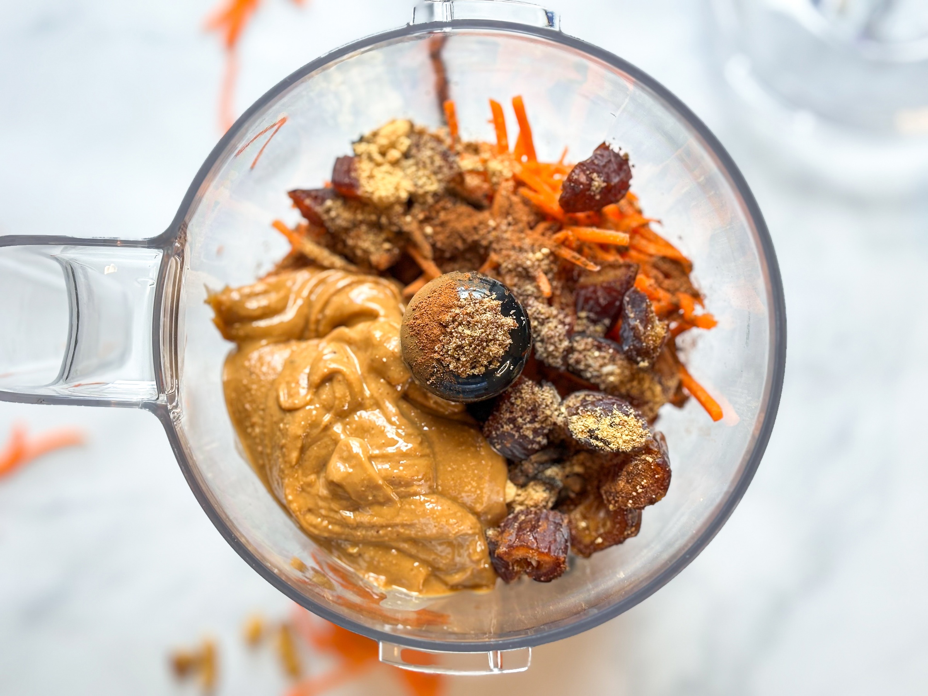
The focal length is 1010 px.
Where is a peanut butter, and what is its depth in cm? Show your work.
Location: (356, 430)
Opposite edges: (253, 285), (471, 585)
Apparent span = sqrt((471 - 253)^2 + (585 - 285)^2) = 371 px
Real span ≈ 7.5 cm
Distance from the camera = focal length * real span / apparent span = 1010 * 7.5 / 371 = 20.4 cm
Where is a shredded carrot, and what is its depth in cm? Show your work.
Location: (313, 249)
Opposite edges: (271, 225), (356, 270)
Apparent span = sqrt((356 - 271)^2 + (270 - 225)^2) = 96 px
Real span ≈ 2.1 cm
Distance from the camera = focal length * real span / apparent span = 1010 * 2.1 / 96 = 22.1 cm
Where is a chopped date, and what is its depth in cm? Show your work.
Location: (604, 422)
Opposite edges: (562, 406), (649, 438)
Apparent span = sqrt((649 - 562)^2 + (438 - 406)^2) = 93 px
Real span ≈ 1.8 cm
Distance from the camera = focal length * real span / apparent span = 1010 * 1.8 / 93 = 19.5 cm
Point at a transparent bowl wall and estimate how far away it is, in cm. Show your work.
Location: (559, 120)
Opposite edges: (313, 64), (675, 570)
Apparent span = sqrt((675 - 313)^2 + (570 - 64)^2) = 622 px
Real span ≈ 13.4 cm
Distance from the camera = focal length * real span / apparent span = 1010 * 13.4 / 622 = 21.8 cm
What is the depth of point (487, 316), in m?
0.19
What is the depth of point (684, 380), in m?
0.22
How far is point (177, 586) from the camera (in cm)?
26.1
